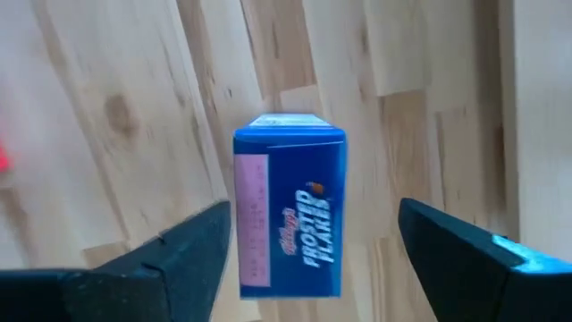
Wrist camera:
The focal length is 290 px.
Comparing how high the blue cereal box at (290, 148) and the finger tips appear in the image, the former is higher.
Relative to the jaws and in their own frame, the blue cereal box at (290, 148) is 1 centimeter to the left, 2 centimeters up and 1 centimeter forward.
